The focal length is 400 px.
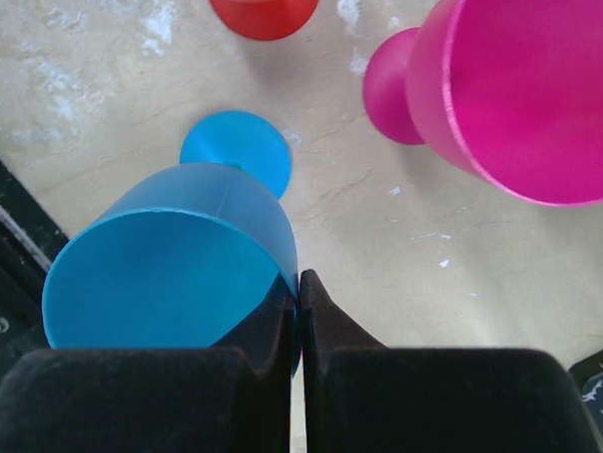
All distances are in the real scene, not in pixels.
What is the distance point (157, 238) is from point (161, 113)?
0.449ft

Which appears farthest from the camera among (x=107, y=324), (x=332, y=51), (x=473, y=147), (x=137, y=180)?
(x=137, y=180)

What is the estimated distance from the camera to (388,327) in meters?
0.323

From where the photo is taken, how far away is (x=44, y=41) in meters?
0.257

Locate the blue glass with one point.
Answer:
[173,259]

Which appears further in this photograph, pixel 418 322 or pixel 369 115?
pixel 418 322

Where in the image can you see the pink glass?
[515, 89]

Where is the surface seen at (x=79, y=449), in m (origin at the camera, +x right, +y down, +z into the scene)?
(-0.017, 0.017, 0.029)

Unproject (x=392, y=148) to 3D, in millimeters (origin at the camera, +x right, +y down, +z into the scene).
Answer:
(64, -55, 280)

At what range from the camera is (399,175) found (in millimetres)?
286

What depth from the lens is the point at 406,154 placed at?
0.281 metres

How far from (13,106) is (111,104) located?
6.8cm

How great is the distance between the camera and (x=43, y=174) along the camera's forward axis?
28.3cm

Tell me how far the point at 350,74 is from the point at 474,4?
113 millimetres

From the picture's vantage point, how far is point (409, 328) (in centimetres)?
32.3

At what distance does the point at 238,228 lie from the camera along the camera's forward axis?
10.8 cm

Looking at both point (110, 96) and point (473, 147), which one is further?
point (110, 96)

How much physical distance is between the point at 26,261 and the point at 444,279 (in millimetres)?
326

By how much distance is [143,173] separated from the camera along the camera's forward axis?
28.3 centimetres
